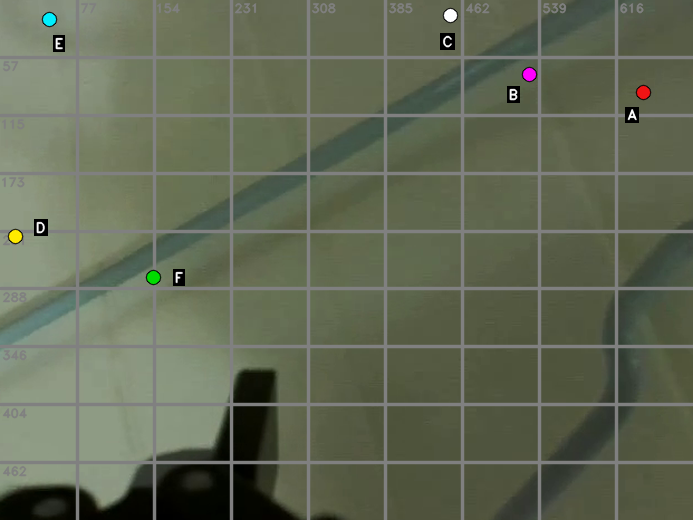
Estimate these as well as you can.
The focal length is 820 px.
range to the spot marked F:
29.2 cm
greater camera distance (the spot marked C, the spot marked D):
The spot marked D
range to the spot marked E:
35.7 cm
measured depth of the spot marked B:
25.7 cm
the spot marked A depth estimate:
24.1 cm
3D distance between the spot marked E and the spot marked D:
9.8 cm
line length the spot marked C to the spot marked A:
7.0 cm
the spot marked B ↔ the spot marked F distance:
14.5 cm
